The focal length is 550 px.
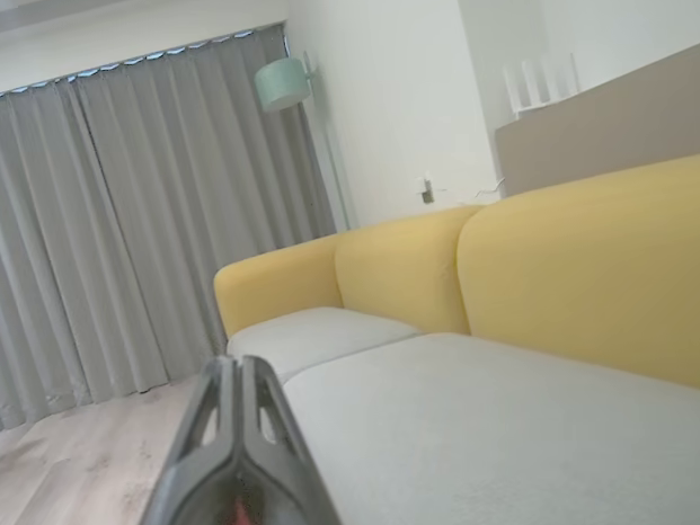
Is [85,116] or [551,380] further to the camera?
[85,116]

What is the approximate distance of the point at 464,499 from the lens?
27.69 inches

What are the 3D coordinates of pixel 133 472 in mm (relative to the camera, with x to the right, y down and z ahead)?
(-820, 808, 1942)

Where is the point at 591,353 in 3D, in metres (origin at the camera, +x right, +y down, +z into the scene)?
(0.485, 0.190, 1.222)

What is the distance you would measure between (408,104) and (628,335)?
1524 mm

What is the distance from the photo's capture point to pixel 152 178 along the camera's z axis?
11.179 ft

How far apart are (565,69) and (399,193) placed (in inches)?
36.08

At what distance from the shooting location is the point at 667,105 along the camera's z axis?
1.342 meters

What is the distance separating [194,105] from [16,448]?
232.9cm

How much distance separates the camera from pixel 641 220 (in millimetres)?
1060

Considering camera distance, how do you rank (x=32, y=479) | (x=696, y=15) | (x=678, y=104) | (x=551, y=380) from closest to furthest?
(x=551, y=380) → (x=678, y=104) → (x=696, y=15) → (x=32, y=479)

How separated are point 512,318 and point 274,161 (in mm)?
2485

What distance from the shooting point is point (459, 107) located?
2064 millimetres

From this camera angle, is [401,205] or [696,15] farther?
[401,205]

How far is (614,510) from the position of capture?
24.80 inches

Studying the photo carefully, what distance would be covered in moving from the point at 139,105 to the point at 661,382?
324.5 cm

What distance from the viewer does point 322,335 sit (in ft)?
6.273

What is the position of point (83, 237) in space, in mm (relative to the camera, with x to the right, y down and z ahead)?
(-1652, -177, 3261)

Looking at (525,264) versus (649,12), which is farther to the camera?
(649,12)

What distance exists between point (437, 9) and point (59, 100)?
2.396 metres

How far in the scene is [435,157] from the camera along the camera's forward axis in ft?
7.524

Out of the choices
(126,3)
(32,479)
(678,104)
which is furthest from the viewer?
(126,3)

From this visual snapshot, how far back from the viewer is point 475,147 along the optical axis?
2028 mm
